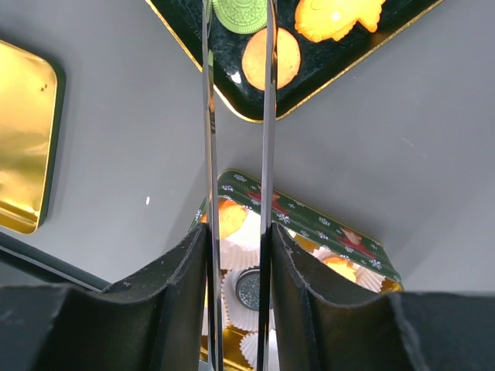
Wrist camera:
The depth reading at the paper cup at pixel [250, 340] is twelve inches.
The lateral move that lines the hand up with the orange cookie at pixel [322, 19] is two inches right.
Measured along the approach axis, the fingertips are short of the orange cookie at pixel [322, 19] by five inches.
